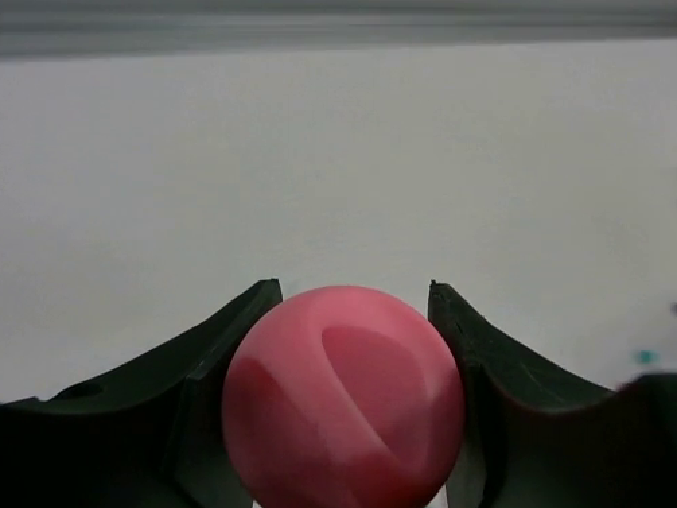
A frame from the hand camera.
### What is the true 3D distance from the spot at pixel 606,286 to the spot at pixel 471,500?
Close to 18.0 inches.

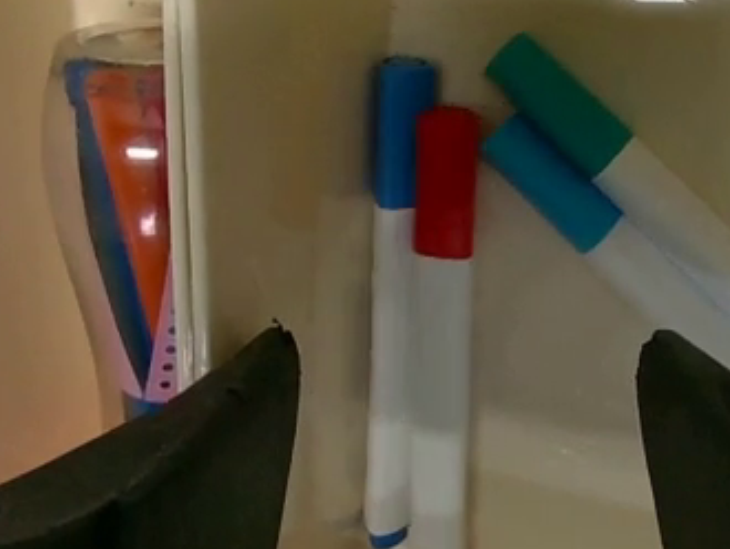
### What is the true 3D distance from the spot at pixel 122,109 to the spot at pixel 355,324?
Close to 2.7 inches.

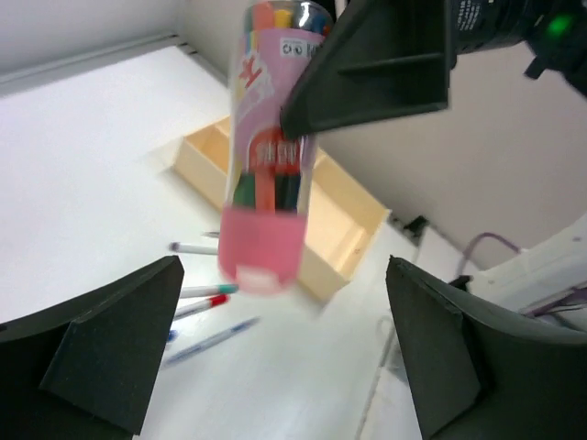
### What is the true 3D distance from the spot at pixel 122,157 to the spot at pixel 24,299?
Close to 9.8 inches.

